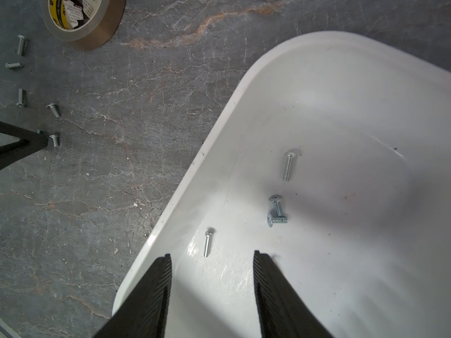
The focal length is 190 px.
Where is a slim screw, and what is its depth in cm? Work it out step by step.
Location: (207, 233)
Opposite edges: (207, 255), (209, 230)
Size in pixels = √((209 - 207)² + (255 - 230)²) = 25 px
Physical size ≈ 2.3 cm
Depth = focal length × physical size / size in pixels = 190 × 2.3 / 25 = 17.5 cm
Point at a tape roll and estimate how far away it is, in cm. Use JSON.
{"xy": [91, 34], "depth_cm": 20.7}
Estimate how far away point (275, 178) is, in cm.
16.7
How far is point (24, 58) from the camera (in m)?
0.257
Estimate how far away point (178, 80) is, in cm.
19.7
